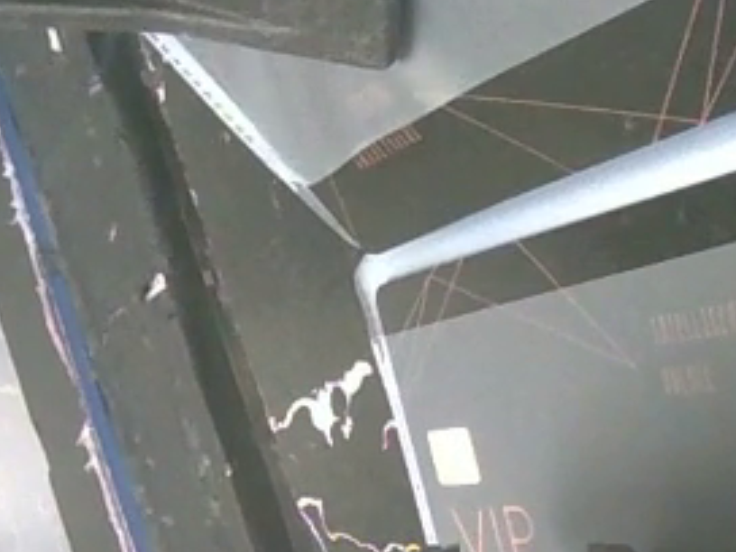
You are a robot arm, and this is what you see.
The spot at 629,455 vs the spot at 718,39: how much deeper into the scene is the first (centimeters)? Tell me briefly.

Roughly 2.0cm farther from the camera.

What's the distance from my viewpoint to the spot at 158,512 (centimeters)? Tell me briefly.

31.1cm from the camera.

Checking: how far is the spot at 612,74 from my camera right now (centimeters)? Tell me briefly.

Its depth is about 13.5cm.

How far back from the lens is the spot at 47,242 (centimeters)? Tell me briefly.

Around 33.9cm.

